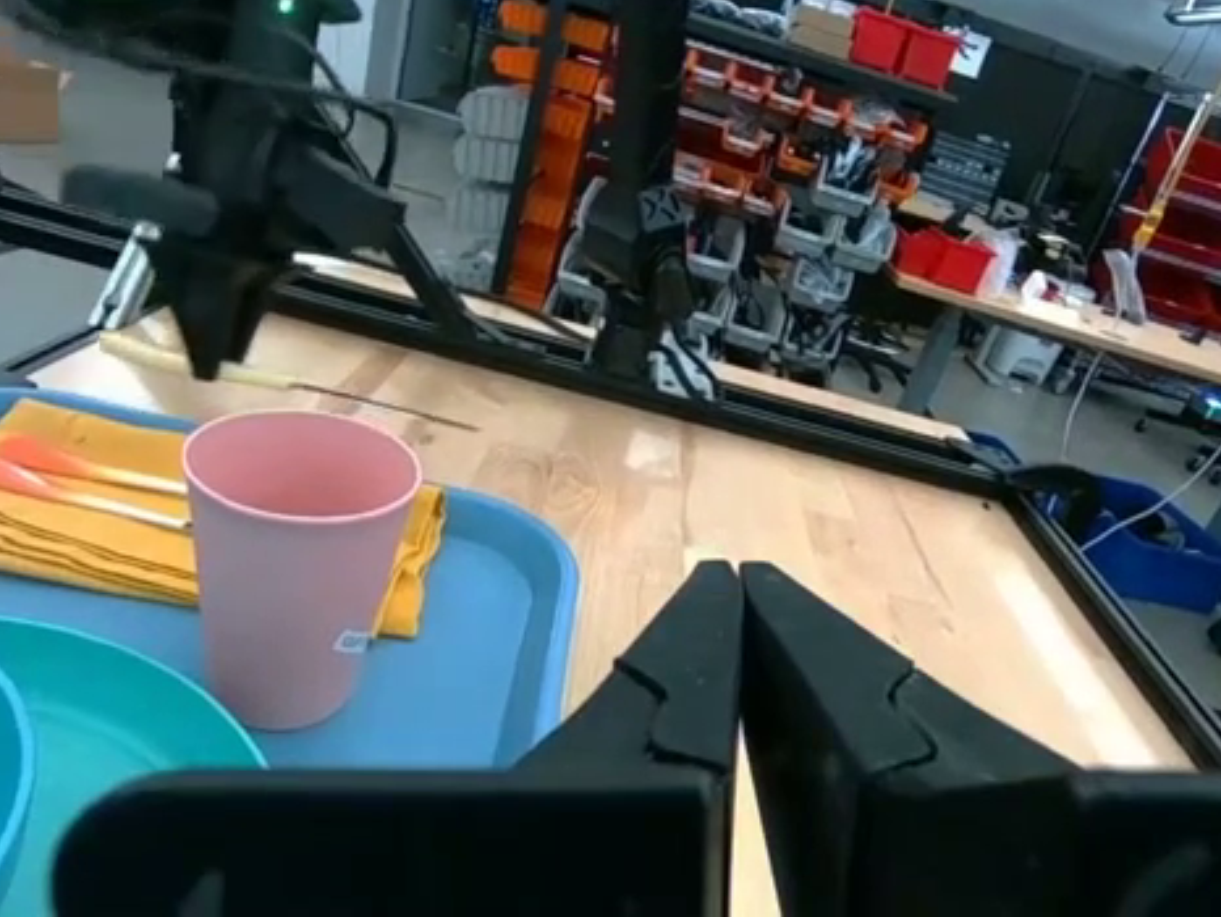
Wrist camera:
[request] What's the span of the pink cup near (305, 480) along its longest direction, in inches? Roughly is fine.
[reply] 5 in.
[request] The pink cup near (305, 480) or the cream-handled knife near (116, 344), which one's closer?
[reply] The pink cup.
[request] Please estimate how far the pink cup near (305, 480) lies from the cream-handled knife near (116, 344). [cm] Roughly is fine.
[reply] 33 cm.
